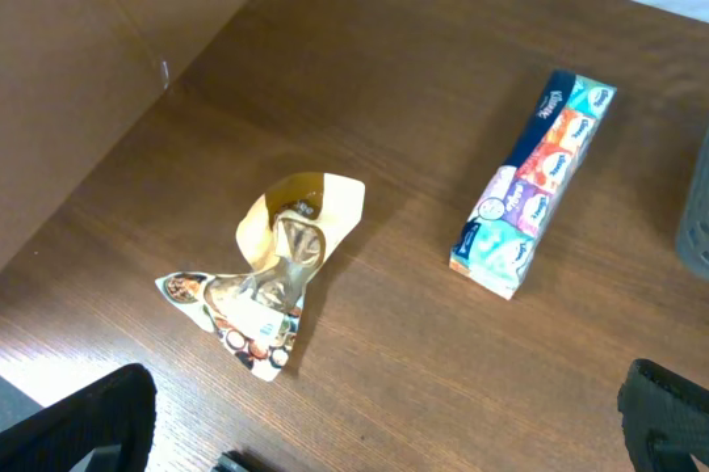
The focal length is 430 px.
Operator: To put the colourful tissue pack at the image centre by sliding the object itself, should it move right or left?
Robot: Left
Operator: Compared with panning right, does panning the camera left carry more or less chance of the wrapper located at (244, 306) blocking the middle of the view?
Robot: More
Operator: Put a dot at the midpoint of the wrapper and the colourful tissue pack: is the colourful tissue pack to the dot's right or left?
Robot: Right
